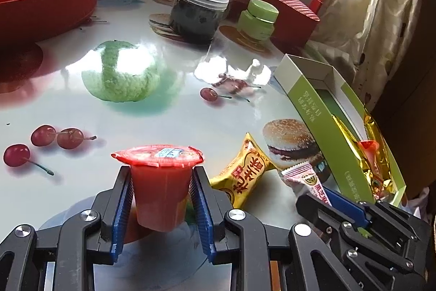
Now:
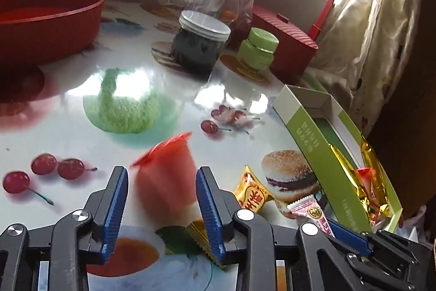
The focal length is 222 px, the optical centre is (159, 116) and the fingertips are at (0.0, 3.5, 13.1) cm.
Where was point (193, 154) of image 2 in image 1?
[193, 121]
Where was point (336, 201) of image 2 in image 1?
[339, 173]
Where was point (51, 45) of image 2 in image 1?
[48, 21]
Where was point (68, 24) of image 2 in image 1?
[65, 1]
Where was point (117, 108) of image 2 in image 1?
[116, 77]
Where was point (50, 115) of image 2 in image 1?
[49, 88]
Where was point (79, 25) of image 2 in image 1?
[75, 0]
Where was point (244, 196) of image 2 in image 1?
[244, 162]
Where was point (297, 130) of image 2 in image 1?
[299, 99]
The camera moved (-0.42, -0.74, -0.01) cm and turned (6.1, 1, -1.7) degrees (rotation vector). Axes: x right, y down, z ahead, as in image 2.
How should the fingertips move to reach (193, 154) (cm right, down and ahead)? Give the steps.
In image 1: (193, 121)
Lens distortion: small
With the camera's turn undone = (193, 121) rotated by (-6.1, -1, 1.7) degrees = (189, 146)
Shift in y = 146 - 154 = -8 px, too small to triangulate
Estimated depth: about 18.5 cm
Right of the camera = (x - centre x) * depth / focal length = (193 - 159) * 18.5 / 222 = 2.8 cm
Down from the camera = (y - centre y) * depth / focal length = (154 - 116) * 18.5 / 222 = 3.2 cm
From the fingertips = (right, down, depth) - fingertips = (2.8, 3.2, 18.5) - (0.0, 3.5, 13.1) = (2.8, -0.3, 5.4) cm
Between the fingers? no
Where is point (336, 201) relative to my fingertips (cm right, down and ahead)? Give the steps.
In image 1: (339, 173)
Lens distortion: too large to triangulate
Estimated depth: about 17.0 cm
Right of the camera: about 19.1 cm
Down from the camera: about 9.2 cm
From the fingertips = (right, down, depth) - fingertips = (19.1, 9.2, 17.0) - (0.0, 3.5, 13.1) = (19.1, 5.7, 3.9) cm
Between the fingers? no
